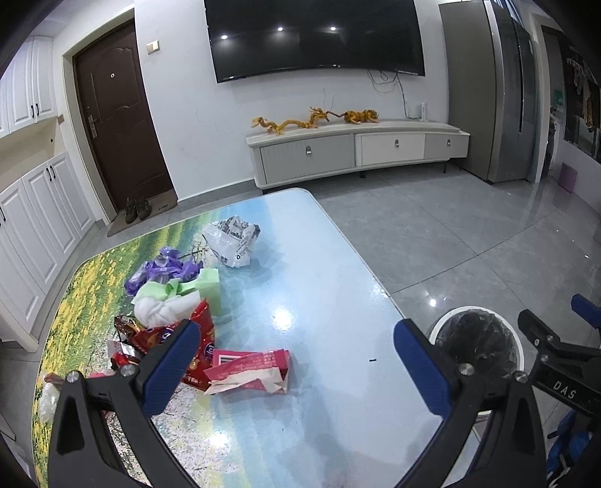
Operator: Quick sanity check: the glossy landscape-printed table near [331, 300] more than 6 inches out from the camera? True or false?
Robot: True.
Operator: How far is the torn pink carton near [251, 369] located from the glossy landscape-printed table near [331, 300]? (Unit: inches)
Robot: 4.4
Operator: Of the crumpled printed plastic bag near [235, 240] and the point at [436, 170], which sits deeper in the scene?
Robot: point at [436, 170]
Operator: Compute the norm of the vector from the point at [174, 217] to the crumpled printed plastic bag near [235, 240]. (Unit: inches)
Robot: 59.7
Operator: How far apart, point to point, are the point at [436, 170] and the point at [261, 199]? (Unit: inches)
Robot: 72.3
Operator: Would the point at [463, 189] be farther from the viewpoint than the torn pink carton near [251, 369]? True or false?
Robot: True.
